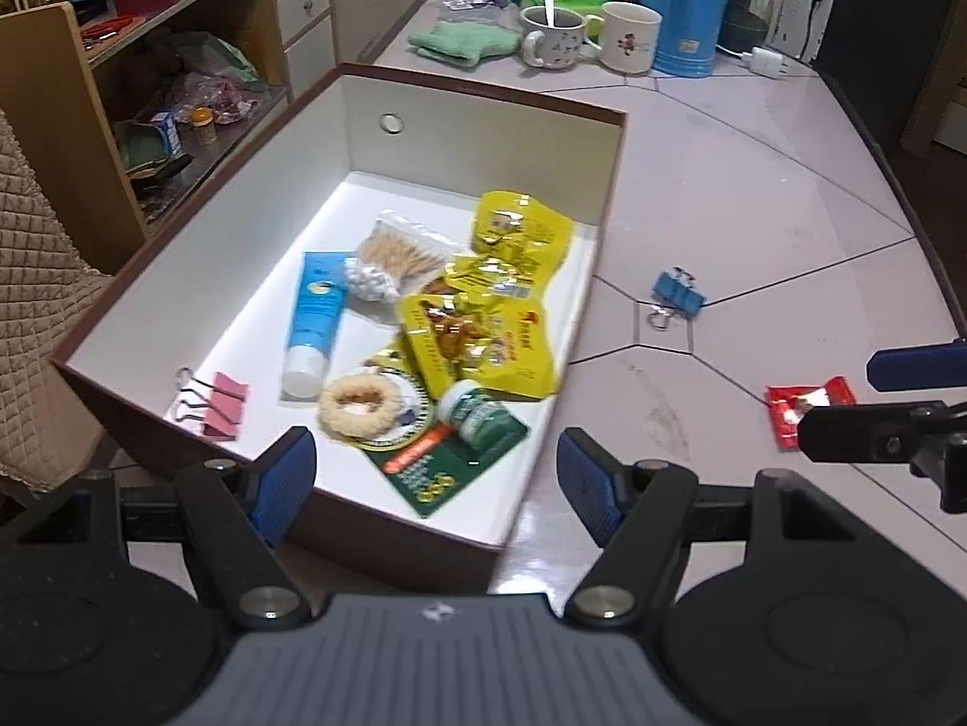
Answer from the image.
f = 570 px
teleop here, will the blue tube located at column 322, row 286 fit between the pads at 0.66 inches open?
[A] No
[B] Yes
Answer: A
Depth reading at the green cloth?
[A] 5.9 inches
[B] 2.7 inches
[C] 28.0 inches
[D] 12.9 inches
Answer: C
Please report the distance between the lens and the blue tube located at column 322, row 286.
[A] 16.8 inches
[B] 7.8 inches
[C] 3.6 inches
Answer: A
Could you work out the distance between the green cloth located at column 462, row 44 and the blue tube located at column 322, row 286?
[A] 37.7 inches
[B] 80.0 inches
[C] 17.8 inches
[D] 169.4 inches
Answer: C
